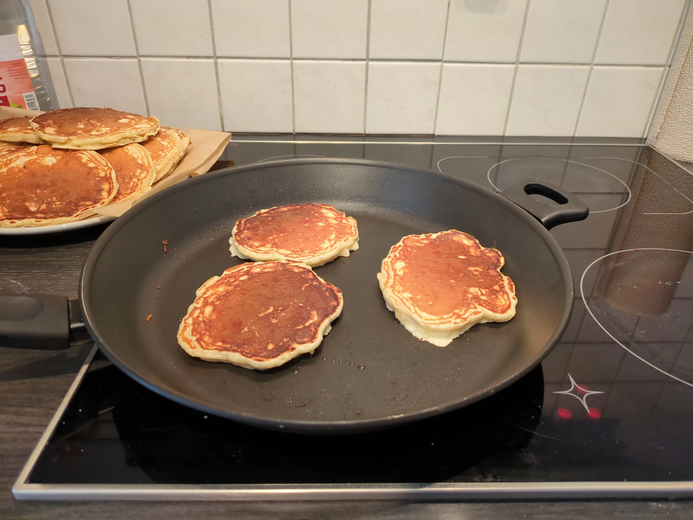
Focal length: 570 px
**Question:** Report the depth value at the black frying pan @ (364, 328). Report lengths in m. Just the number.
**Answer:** 0.423

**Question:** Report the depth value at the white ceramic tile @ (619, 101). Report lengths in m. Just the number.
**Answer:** 0.692

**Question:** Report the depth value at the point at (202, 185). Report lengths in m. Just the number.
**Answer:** 0.520

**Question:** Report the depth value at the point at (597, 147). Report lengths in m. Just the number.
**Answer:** 0.705

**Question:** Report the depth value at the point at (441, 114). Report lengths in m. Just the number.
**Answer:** 0.692

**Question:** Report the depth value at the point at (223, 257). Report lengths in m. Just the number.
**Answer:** 0.493

